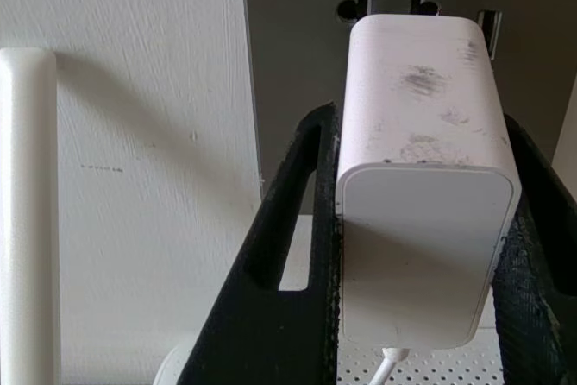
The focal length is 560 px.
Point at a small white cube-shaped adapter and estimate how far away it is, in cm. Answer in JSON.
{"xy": [426, 167], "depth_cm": 9.2}
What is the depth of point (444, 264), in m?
0.106
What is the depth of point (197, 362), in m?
0.070
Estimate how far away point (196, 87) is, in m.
0.158
